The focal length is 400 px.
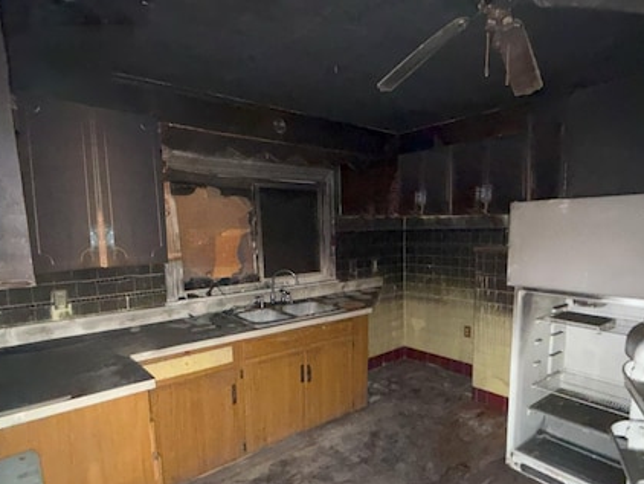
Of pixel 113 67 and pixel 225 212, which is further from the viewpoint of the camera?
pixel 225 212

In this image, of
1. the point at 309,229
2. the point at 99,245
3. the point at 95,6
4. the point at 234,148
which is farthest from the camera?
the point at 309,229

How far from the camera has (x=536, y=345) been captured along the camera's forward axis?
92.5 inches

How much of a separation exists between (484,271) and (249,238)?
1897mm

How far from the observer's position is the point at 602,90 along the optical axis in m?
2.42

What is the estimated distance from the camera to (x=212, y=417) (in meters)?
2.39

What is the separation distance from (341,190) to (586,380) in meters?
2.39

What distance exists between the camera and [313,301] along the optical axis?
3.38 metres

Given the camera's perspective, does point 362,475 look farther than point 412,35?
Yes

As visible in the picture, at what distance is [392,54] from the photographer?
6.87 ft

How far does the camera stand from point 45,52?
201 centimetres

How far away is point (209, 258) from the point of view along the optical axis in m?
3.07

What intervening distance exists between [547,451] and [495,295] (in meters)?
1.16

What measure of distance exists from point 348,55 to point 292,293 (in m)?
1.93

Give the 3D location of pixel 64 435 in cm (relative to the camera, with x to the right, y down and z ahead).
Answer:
(-99, 76, 154)

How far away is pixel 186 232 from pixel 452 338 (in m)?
2.69

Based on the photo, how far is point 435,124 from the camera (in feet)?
11.1

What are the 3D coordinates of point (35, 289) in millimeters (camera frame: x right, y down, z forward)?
(-1581, 280, 2314)

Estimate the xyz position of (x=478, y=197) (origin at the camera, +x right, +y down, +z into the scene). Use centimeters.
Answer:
(120, -32, 306)

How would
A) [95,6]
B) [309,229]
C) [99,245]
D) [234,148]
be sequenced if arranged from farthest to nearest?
[309,229] → [234,148] → [99,245] → [95,6]

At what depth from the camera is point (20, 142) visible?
6.49ft

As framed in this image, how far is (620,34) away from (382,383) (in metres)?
3.04
